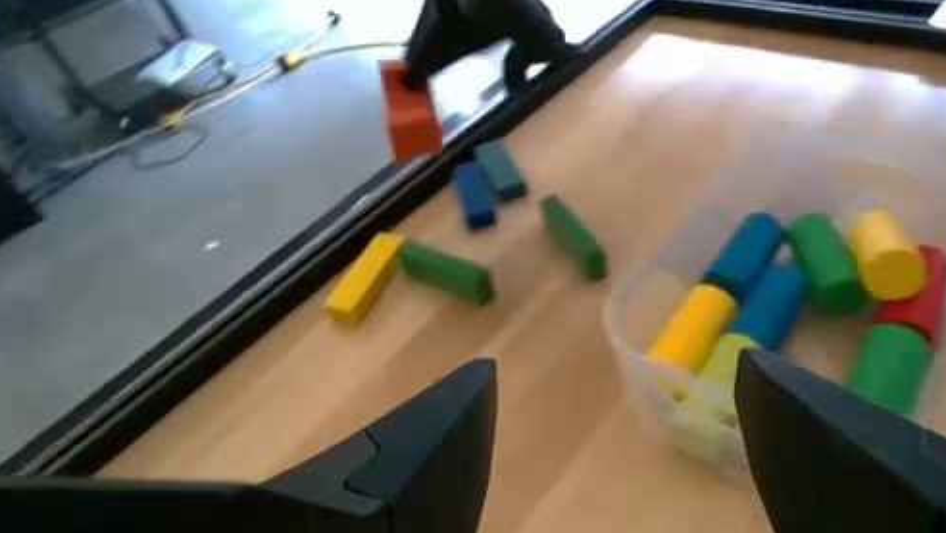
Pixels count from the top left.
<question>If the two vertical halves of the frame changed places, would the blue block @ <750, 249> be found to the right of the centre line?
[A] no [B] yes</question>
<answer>[A]</answer>
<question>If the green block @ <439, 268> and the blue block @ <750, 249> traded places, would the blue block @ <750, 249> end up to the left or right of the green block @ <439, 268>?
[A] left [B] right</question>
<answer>[A]</answer>
